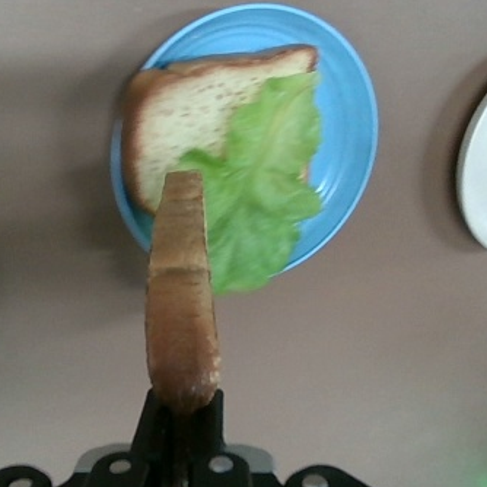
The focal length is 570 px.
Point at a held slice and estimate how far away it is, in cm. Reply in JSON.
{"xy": [182, 302], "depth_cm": 14.7}
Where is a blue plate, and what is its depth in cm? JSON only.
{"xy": [350, 99], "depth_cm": 42.0}
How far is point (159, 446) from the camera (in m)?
0.13
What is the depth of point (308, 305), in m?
0.49
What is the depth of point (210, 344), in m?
0.14
